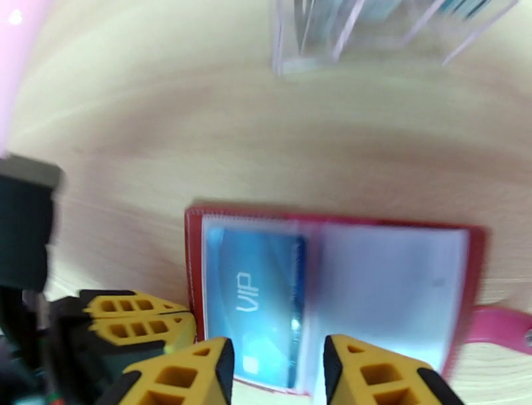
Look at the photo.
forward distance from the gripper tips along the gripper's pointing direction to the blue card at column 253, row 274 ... 2 inches
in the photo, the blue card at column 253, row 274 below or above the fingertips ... above
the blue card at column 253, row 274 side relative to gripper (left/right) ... left
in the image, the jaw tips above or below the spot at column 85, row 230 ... below
